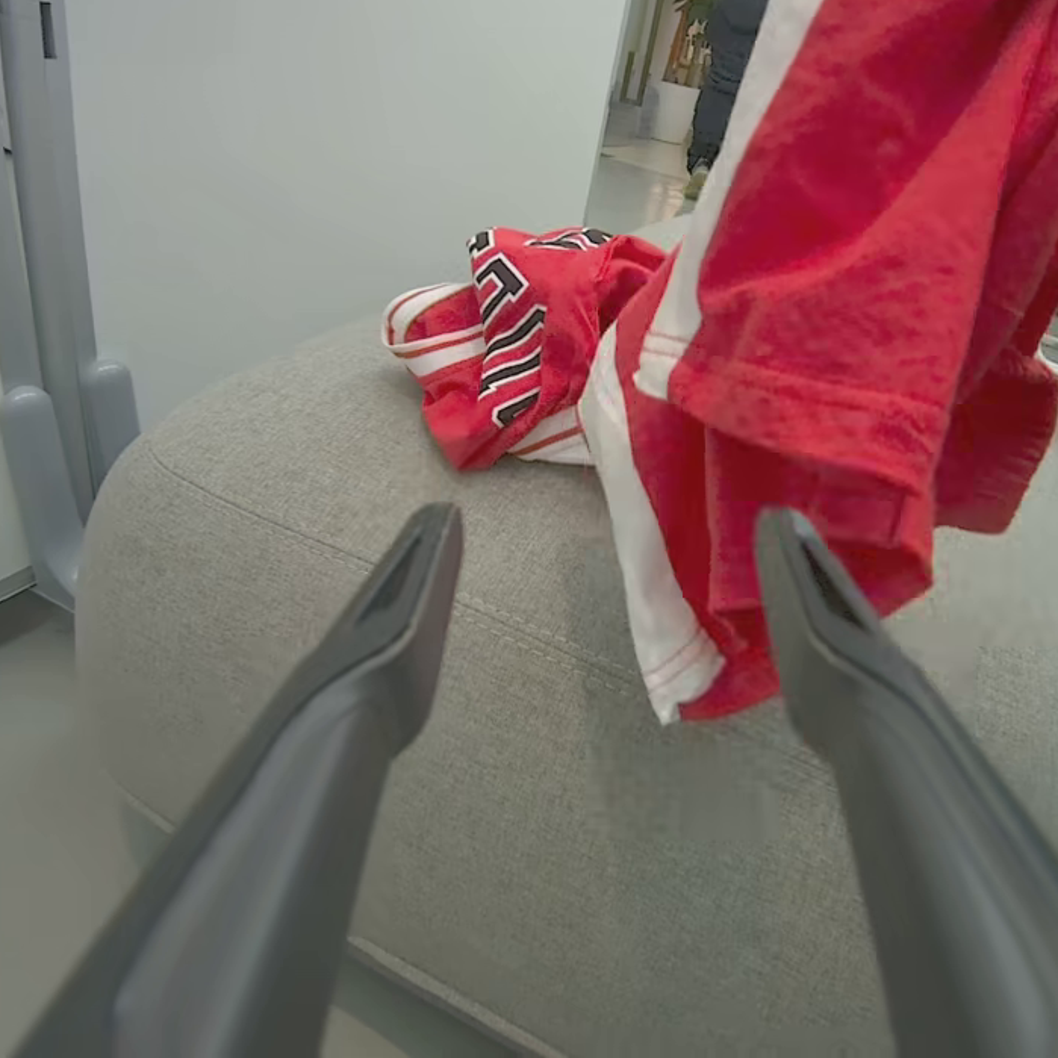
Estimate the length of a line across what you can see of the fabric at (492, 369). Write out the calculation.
Real span ≈ 11.3 cm
Edge pixels: (458, 466), (541, 235)
Apparent span = √((541 - 458)² + (466 - 235)²) = 245 px
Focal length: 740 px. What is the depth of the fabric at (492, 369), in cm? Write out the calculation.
Depth = focal length × real span / apparent span = 740 × 11.3 / 245 = 34.1 cm
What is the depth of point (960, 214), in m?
0.154
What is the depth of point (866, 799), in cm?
7.3
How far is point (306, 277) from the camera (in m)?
0.774
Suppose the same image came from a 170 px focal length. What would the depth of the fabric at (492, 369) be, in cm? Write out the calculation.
Depth = focal length × real span / apparent span = 170 × 11.3 / 245 = 7.8 cm
